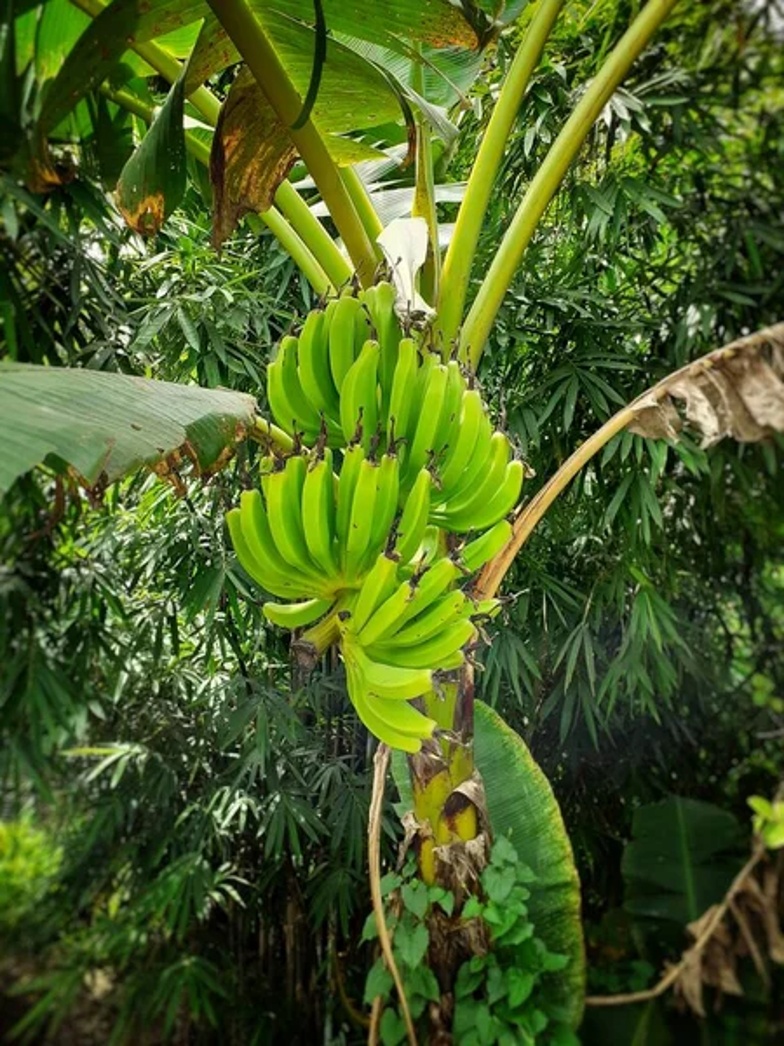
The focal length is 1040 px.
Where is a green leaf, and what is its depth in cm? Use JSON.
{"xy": [537, 851], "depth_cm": 147.9}
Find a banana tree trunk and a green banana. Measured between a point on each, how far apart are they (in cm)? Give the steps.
Banana tree trunk: at (450, 830), depth ≈ 146.7 cm
Green banana: at (321, 513), depth ≈ 129.3 cm
Offset across the image ≈ 47.6 cm
Depth offset = 146.7 - 129.3 = 17.4 cm
Distance = √(offset across the image² + depth offset²) = √(47.6² + 17.4²) = 50.7 cm
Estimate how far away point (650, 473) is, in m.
1.64
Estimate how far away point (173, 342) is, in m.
1.99
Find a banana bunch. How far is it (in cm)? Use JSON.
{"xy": [377, 506], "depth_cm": 128.4}
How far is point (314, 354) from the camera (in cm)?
145.9
